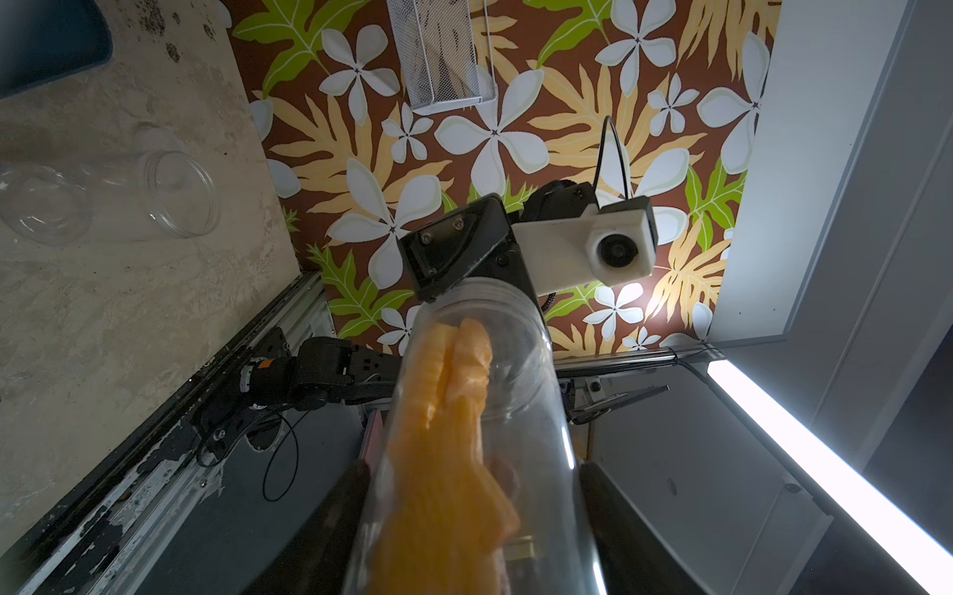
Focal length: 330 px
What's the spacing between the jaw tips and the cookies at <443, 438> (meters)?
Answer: 0.025 m.
